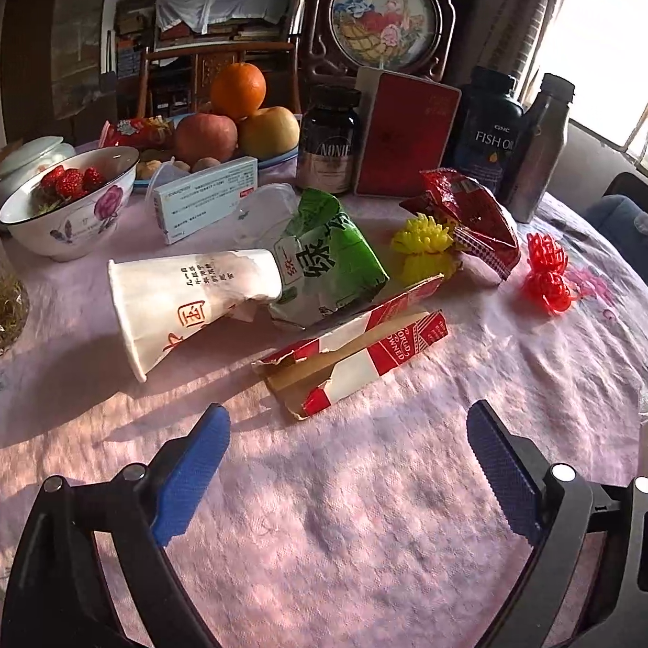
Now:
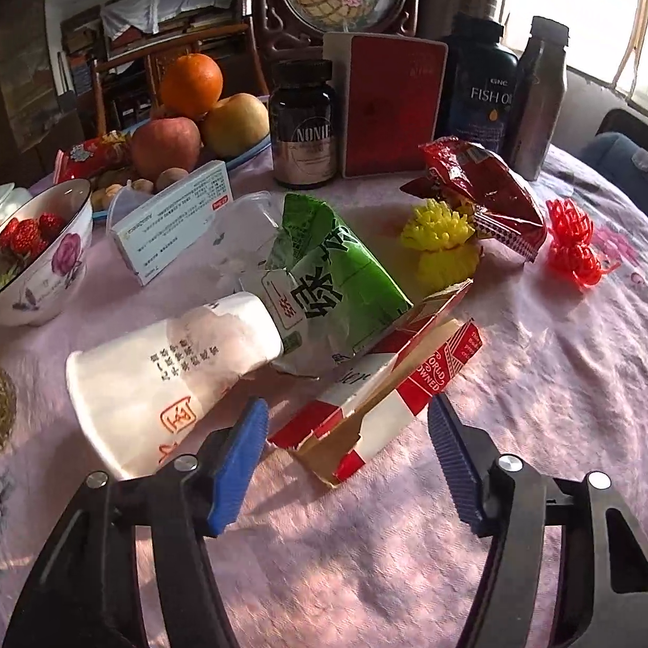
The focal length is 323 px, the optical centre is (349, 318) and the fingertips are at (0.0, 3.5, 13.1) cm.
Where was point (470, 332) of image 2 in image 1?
[437, 320]
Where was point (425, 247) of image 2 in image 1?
[411, 251]
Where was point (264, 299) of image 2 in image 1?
[274, 256]
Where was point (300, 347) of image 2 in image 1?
[295, 299]
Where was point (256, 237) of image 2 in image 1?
[274, 220]
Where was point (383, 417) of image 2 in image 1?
[352, 369]
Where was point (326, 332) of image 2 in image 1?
[318, 289]
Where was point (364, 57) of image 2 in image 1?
[387, 92]
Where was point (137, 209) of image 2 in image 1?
[178, 180]
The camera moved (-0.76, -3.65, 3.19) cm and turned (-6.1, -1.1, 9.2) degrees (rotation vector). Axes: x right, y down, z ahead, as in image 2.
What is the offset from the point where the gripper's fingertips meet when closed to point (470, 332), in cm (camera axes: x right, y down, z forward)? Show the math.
In image 1: (437, 320)
Lens distortion: small
With the camera's turn undone = (437, 320) rotated by (6.1, 1.1, -9.2) degrees = (441, 271)
Disparity in y = 271 - 332 = -61 px
Pixels from centre = 271 - 318 = -47 px
Depth = (focal length × move down - pixels from centre × move ahead) / disparity = (323 × (-3.65) - (-47) × 3.19) / (-61) = (-1178.95 - (-149.93)) / (-61) = -1029.02 / (-61) = 16.9 cm
Right of the camera ≈ 6.6 cm
Down from the camera ≈ 0.8 cm
From the fingertips = (right, down, depth) - fingertips = (6.6, 0.8, 16.9) - (0.0, 3.5, 13.1) = (6.6, -2.7, 3.8) cm
Would the fingertips close on that exact spot? no
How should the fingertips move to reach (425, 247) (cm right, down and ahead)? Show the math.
In image 1: (411, 251)
Lens distortion: small
With the camera's turn undone = (411, 251) rotated by (6.1, 1.1, -9.2) degrees = (405, 204)
Disparity in y = 204 - 247 = -43 px
Pixels from centre = 204 - 318 = -114 px
Depth = (focal length × move down - pixels from centre × move ahead) / disparity = (323 × (-3.65) - (-114) × 3.19) / (-43) = (-1178.95 - (-363.66)) / (-43) = -815.29 / (-43) = 19.0 cm
Right of the camera ≈ 4.7 cm
Down from the camera ≈ -4.3 cm
From the fingertips = (right, down, depth) - fingertips = (4.7, -4.3, 19.0) - (0.0, 3.5, 13.1) = (4.7, -7.8, 5.9) cm
Would the fingertips close on that exact spot? no
